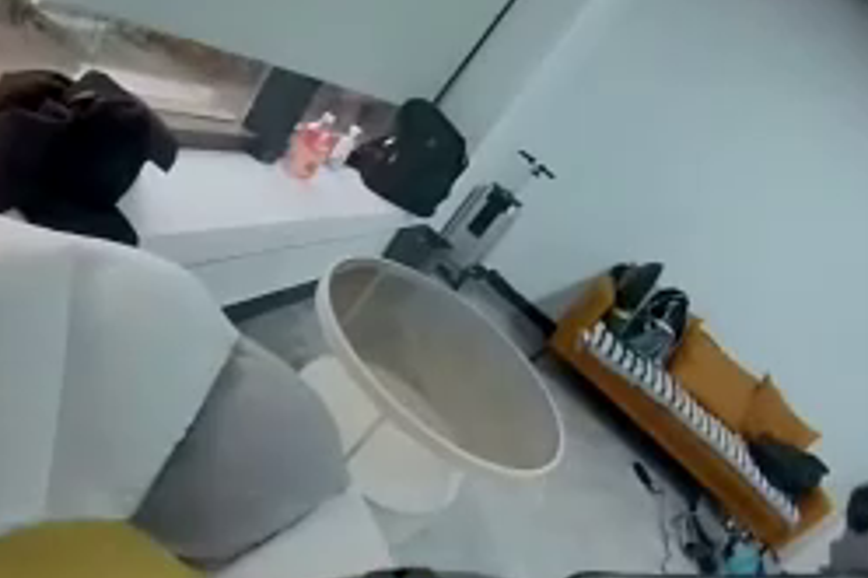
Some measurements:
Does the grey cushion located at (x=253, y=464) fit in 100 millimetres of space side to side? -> no
